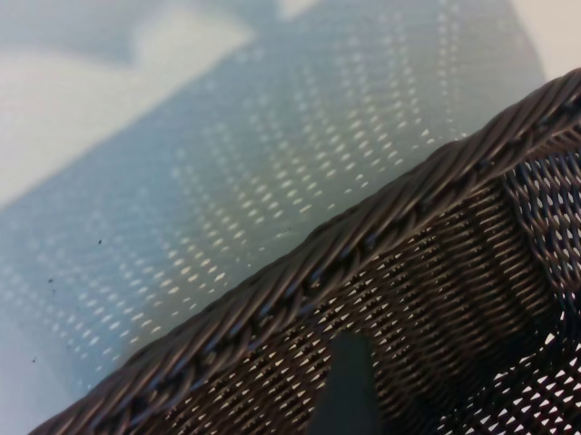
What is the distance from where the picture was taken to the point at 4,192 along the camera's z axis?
14.2 centimetres

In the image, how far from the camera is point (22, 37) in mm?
133

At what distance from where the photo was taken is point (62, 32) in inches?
5.35

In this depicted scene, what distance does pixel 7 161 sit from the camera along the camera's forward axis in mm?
141

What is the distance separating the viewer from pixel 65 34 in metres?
0.136

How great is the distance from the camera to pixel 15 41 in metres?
0.133
